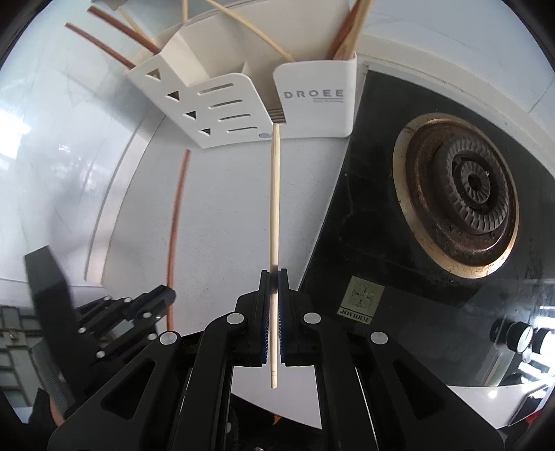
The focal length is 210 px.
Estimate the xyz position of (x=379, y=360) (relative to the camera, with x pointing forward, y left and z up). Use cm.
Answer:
(4.7, -2.9, -3.9)

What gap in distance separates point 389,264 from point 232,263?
0.541ft

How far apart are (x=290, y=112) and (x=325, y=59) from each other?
68 mm

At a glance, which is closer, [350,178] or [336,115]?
[336,115]

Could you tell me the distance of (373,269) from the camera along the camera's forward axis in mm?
186

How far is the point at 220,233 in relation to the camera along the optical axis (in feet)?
0.79

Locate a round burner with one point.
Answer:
(461, 194)

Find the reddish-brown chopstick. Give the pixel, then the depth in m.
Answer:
[177,215], 0.262 m

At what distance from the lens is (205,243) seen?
24.3 cm

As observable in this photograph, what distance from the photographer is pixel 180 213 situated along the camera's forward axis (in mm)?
261

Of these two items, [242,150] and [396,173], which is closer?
[396,173]

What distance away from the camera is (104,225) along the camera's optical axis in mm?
277

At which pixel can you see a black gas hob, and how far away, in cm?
(399, 208), 18.9 cm

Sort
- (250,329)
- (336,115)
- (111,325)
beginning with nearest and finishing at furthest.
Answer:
1. (250,329)
2. (111,325)
3. (336,115)

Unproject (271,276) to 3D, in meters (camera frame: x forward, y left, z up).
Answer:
(0.108, 0.004, -0.026)

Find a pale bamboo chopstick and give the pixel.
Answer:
[275, 194]

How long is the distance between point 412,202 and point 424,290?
89mm

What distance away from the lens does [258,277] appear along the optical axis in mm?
218

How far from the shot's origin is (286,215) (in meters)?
0.23

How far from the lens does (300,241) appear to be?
0.707 ft

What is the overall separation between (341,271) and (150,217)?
0.27 metres

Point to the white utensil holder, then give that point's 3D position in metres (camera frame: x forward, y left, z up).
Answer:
[312, 104], at (0.175, -0.032, 0.115)
